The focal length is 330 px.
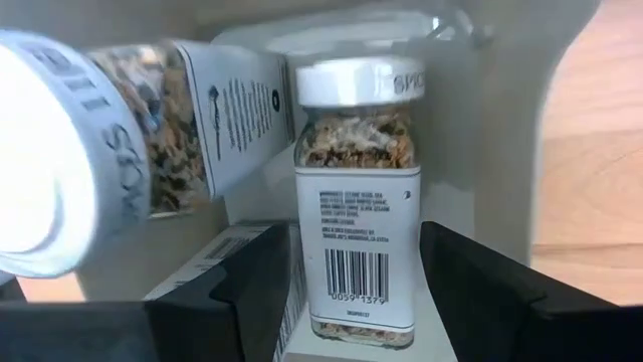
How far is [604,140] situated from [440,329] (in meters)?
0.109

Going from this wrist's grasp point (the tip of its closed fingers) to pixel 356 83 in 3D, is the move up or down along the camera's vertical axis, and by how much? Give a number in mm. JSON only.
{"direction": "up", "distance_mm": 48}

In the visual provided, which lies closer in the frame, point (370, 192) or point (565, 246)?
point (370, 192)

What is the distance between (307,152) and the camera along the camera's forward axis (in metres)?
0.104

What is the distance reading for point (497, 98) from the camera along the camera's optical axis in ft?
0.414

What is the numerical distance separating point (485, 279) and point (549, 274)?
9.9 cm

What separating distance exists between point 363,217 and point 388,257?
0.016 m

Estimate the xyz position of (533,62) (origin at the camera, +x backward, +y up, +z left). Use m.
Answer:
(-0.120, 0.045, -0.078)

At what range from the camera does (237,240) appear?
15.2cm

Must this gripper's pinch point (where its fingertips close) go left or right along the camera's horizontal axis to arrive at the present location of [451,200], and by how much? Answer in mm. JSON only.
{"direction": "right", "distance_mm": 46}

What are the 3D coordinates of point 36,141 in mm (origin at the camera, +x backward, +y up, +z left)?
(-49, 7, 44)

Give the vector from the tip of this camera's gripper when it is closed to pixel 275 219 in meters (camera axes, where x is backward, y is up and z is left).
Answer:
(-0.059, 0.001, 0.035)

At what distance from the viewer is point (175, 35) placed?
13.7cm

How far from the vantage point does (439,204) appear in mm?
145

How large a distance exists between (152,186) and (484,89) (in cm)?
12.1

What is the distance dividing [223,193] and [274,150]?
0.126 feet

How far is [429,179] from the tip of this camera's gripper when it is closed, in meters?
0.053

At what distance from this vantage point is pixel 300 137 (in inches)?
4.25

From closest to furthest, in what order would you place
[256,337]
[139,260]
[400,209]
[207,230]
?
[256,337] < [400,209] < [139,260] < [207,230]

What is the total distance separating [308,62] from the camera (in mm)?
140

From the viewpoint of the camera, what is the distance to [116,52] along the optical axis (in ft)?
0.228

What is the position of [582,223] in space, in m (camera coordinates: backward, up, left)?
(-0.132, -0.016, -0.106)

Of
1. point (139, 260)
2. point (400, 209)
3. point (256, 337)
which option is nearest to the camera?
point (256, 337)

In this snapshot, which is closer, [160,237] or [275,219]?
[160,237]

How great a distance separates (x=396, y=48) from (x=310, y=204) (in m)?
0.073

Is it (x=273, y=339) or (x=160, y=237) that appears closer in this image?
(x=273, y=339)

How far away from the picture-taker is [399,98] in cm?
9.7
